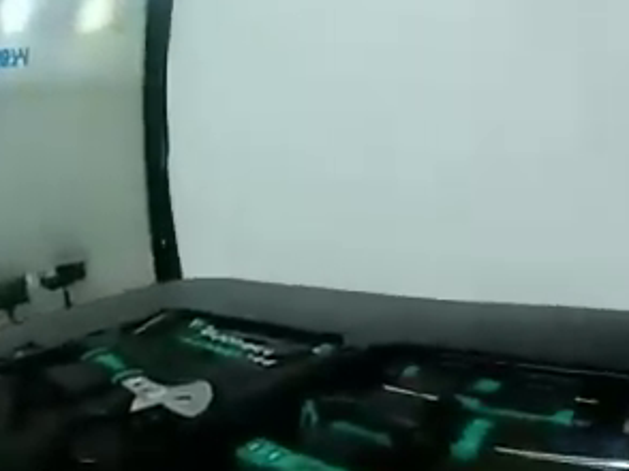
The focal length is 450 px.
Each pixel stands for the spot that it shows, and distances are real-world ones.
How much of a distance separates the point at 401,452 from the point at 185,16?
3.451 feet

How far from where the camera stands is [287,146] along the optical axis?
73.9 cm

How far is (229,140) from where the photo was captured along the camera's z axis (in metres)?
0.853

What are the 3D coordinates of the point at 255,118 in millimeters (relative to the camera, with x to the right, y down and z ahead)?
(-111, -207, 790)

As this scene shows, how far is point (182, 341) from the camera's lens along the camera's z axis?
1.262 feet

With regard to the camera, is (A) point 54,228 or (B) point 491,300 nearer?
(B) point 491,300

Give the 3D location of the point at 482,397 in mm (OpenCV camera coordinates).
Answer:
(86, 85, 215)

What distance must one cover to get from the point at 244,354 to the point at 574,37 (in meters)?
0.457

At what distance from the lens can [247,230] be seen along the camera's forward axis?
2.776 ft

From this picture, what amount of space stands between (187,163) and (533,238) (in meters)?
0.755

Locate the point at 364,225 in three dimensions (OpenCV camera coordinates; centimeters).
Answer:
(7.1, -1.4, 64.5)

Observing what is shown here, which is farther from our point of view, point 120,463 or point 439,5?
point 439,5

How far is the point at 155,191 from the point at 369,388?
0.919 metres

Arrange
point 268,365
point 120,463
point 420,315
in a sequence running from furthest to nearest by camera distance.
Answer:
point 420,315 → point 268,365 → point 120,463

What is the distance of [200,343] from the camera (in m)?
0.371

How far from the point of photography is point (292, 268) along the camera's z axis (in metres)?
0.768

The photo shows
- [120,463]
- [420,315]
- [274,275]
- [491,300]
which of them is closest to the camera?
[120,463]

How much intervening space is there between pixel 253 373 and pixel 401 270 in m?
0.359

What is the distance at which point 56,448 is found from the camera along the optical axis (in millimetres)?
205

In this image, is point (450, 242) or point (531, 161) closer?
point (531, 161)

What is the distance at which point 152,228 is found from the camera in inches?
41.50

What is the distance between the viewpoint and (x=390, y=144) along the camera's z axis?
1.956 ft

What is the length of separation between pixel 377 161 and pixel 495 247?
203mm
